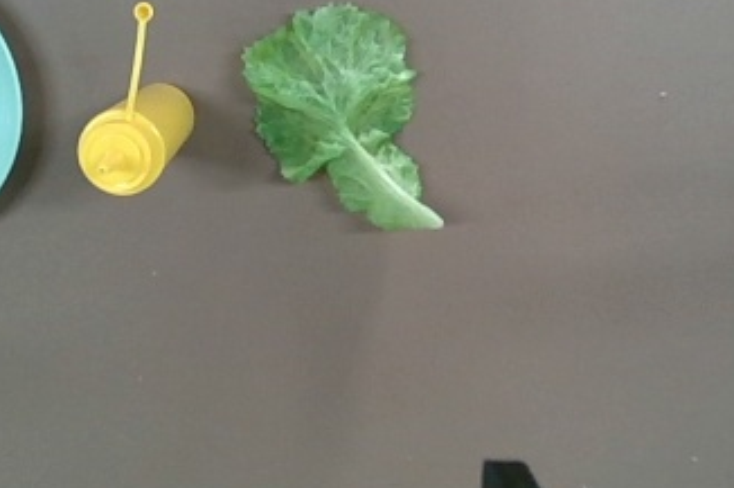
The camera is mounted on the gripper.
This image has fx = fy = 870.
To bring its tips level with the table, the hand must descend 45.8 cm.
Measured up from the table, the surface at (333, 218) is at 0.0 cm.
